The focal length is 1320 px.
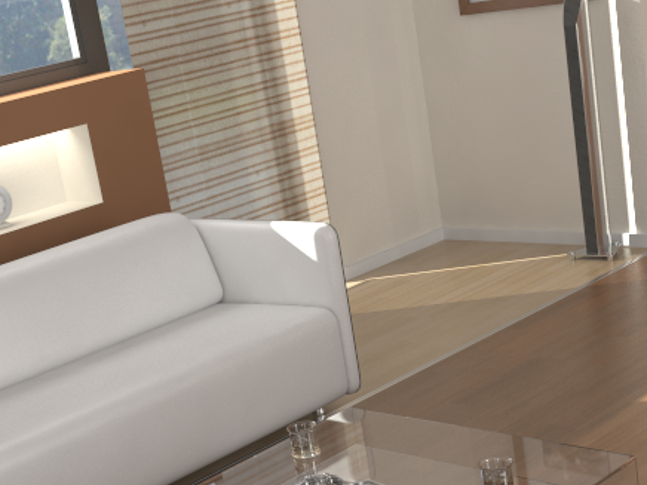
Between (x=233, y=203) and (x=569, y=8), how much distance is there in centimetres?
165

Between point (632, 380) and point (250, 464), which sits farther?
point (632, 380)

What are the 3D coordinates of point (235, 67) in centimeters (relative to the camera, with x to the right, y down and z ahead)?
(-39, -76, 579)

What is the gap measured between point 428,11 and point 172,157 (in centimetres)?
171

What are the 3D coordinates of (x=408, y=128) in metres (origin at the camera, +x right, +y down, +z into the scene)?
(0.42, -0.56, 6.65)

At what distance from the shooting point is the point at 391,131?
6.56m

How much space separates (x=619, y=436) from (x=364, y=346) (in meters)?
1.49

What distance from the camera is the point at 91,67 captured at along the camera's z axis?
5.51m

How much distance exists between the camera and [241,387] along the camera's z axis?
4.13 meters

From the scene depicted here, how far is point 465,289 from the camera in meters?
5.84

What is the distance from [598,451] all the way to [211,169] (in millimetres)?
2928

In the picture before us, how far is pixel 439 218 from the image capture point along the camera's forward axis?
686 cm

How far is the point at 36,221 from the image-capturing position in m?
5.01

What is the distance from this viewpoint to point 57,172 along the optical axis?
17.5ft

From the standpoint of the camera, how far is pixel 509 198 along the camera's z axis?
6529 mm

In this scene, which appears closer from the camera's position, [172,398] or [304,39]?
[172,398]

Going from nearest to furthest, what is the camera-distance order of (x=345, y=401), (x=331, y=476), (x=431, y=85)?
1. (x=331, y=476)
2. (x=345, y=401)
3. (x=431, y=85)

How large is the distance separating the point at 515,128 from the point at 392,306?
1192mm

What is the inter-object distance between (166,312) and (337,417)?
119 centimetres

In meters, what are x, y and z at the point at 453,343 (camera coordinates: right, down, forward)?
(0.50, 0.39, 5.12)

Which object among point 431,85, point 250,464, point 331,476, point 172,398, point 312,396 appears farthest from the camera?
point 431,85

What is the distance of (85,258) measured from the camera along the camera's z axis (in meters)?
4.48

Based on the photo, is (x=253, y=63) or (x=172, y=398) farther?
(x=253, y=63)
